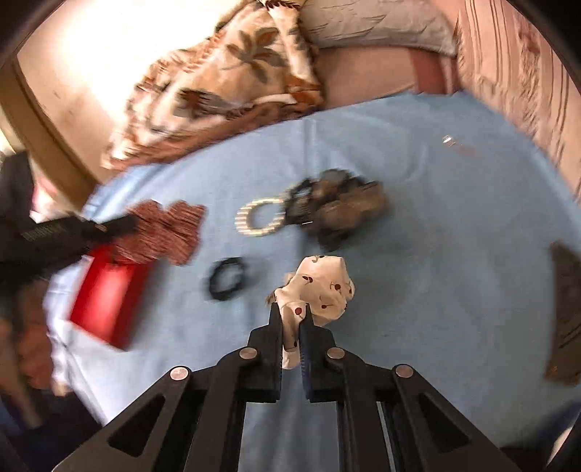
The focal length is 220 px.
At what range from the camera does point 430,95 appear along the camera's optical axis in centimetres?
36.1

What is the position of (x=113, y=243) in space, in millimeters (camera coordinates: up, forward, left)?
(6, 157, 156)

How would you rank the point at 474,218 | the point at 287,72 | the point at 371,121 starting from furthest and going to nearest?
the point at 287,72 > the point at 371,121 > the point at 474,218

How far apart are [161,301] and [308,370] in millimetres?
268

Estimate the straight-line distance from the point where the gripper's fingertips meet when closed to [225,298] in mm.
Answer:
129

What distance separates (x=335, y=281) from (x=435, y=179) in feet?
0.712

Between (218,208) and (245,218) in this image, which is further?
(218,208)

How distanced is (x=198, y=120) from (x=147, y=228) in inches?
16.93

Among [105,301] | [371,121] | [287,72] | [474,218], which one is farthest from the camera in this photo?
[287,72]

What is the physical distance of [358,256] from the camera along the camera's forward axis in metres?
0.214

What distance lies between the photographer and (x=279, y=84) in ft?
1.371

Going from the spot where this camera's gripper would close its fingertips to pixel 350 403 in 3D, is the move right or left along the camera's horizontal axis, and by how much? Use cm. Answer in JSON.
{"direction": "right", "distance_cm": 1.8}

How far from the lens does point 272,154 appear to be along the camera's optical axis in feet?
1.253

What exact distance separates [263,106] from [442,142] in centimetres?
39.6

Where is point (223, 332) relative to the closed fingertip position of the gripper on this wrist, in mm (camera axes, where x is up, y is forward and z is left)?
(-48, 83, 66)

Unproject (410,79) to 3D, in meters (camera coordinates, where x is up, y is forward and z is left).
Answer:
(0.423, 0.365, -0.306)

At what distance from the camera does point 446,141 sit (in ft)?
0.844

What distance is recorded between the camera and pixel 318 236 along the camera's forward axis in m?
0.211

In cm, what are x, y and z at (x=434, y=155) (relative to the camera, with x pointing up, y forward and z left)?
(13.8, 25.1, -21.7)

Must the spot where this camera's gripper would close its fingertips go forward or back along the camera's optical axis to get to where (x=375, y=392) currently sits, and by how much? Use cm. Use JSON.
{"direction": "back", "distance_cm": 6.9}

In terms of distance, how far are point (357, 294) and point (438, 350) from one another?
0.296ft

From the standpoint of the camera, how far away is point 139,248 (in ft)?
0.563

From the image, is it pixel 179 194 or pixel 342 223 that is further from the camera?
pixel 179 194

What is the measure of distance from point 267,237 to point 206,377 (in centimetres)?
21.2

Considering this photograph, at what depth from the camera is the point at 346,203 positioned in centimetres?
19.0

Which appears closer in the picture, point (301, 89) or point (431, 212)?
point (431, 212)

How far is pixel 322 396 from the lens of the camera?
0.210 ft
